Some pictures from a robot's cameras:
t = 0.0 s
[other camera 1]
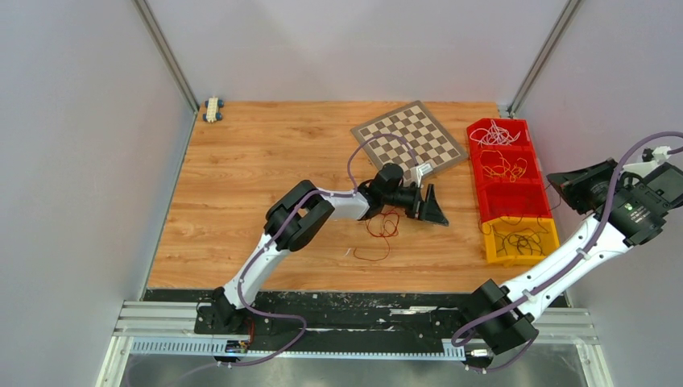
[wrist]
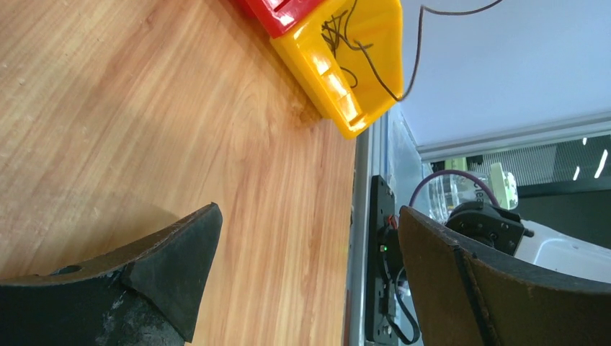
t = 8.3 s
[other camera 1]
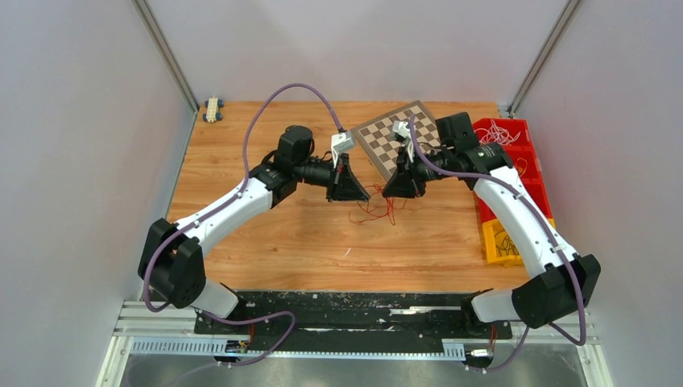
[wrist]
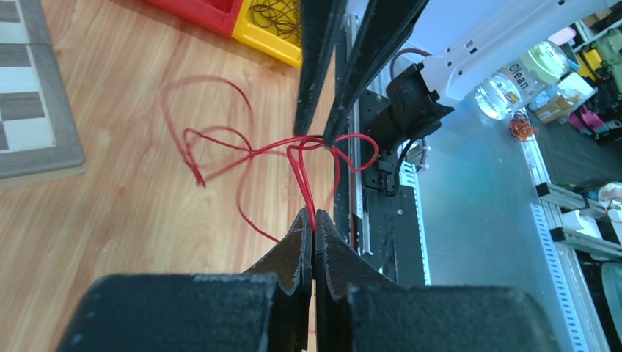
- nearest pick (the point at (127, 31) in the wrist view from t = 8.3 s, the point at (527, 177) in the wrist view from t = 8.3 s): point at (127, 31) in the wrist view from t = 8.3 s
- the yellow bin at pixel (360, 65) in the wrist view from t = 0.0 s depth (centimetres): 33.2
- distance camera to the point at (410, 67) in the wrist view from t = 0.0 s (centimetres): 52.4
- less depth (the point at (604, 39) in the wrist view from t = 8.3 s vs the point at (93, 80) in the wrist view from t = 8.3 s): point at (93, 80) in the wrist view from t = 8.3 s
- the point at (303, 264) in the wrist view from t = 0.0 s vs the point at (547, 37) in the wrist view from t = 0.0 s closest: point at (303, 264) in the wrist view from t = 0.0 s
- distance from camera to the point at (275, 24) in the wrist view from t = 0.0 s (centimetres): 20.5
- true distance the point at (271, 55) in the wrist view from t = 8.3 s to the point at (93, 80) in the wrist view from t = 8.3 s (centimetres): 23.8
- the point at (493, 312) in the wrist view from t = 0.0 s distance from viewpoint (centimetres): 7.3
